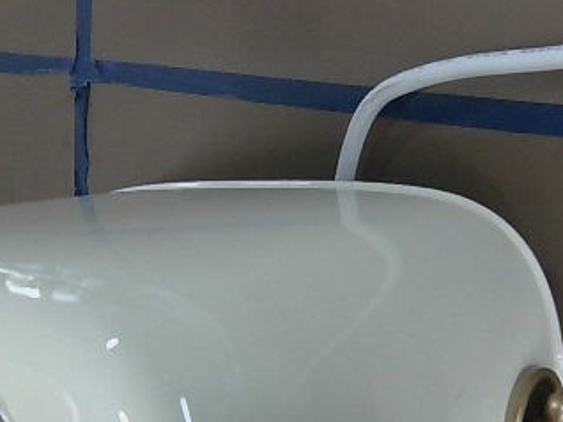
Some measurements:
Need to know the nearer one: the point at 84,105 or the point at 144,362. The point at 144,362 sits closer.
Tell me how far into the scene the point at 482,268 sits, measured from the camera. 8.8in.
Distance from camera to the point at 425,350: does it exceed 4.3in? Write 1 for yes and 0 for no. 1
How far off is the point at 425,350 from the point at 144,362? Just about 2.8in.
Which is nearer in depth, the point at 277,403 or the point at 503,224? It's the point at 277,403.
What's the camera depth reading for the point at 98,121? 15.1in.
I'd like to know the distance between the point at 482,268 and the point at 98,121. Roughly 8.5in in a straight line.
